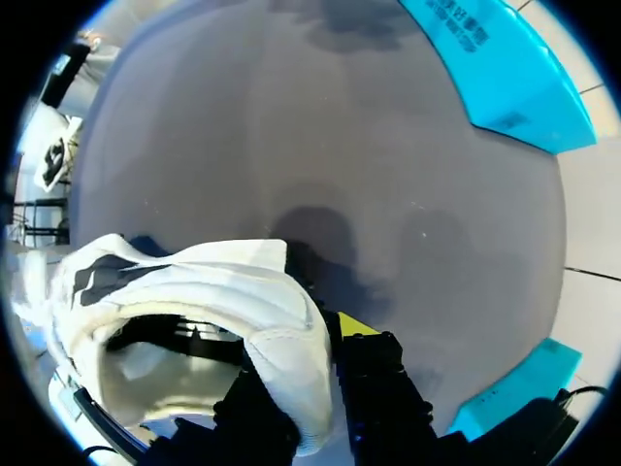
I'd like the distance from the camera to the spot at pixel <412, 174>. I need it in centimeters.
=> Approximately 16 cm.
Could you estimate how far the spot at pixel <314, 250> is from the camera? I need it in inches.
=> I'd say 6 in.
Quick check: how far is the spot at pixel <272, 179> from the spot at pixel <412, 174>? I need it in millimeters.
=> Approximately 121 mm.
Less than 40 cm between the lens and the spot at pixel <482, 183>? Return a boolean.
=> True
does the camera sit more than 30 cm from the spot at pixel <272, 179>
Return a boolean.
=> False
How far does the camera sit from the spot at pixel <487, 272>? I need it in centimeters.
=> The camera is 17 cm from the spot at pixel <487, 272>.
